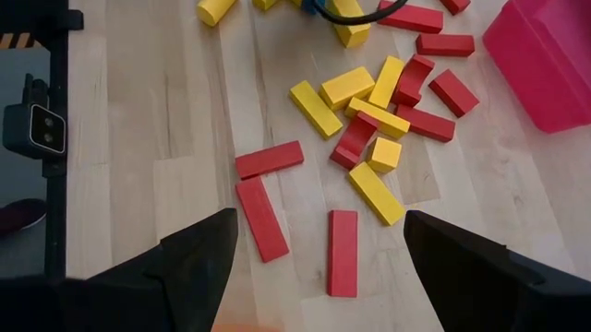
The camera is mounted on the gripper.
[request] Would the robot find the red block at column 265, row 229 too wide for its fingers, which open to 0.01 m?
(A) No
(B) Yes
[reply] (B)
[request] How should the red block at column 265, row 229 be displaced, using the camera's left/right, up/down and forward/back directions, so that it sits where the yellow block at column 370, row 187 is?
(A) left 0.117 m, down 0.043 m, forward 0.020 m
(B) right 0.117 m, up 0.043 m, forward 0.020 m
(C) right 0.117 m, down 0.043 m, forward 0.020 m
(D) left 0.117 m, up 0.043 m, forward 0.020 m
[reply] (B)
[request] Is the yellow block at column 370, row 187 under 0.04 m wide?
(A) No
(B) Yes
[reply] (B)
